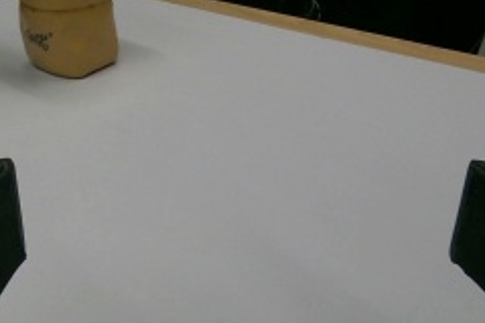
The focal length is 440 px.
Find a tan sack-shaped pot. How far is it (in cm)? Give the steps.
Location: (65, 9)
Edge pixels: (20, 25), (113, 14)
Size in the image = √((113 - 20)² + (25 - 14)²) = 94 px
True size ≈ 7.6 cm
Distance from the camera = focal length × true size / size in the image = 440 × 7.6 / 94 = 35.6 cm
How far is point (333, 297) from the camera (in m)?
0.185
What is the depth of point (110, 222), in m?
0.226
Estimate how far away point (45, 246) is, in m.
0.213
